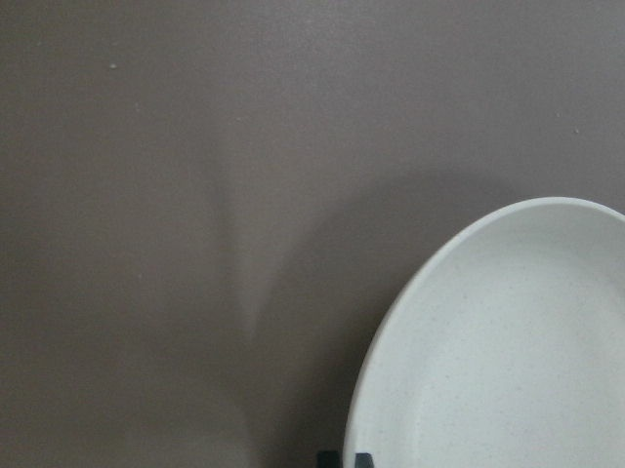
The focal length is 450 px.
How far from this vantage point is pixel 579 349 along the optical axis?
22.0 centimetres

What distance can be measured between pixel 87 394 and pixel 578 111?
264 mm

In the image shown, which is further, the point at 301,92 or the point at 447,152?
the point at 447,152

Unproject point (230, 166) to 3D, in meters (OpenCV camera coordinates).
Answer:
(-0.032, -0.028, 0.180)

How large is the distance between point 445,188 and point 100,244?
0.485 feet

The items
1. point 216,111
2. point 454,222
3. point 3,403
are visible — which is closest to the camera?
point 3,403

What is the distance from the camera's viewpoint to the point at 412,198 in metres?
0.204

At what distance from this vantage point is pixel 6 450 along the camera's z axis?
148mm

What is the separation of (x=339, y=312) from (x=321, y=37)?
118 millimetres

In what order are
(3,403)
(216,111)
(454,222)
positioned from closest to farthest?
(3,403)
(216,111)
(454,222)

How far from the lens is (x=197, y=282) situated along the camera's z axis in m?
0.172

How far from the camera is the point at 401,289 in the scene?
19.9 centimetres

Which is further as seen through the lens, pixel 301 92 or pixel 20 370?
pixel 301 92

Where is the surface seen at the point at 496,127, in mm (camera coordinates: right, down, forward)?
(90, -54, 223)

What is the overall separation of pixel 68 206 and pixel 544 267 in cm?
20.2

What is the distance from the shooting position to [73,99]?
0.164m

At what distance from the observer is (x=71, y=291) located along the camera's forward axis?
6.23 inches

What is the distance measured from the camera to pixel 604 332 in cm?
22.4

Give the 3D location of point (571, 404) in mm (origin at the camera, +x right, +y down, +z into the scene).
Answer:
(123, 80, 216)

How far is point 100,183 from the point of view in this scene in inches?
6.46

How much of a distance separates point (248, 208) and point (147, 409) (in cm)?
8.3

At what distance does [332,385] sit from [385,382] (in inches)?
0.85
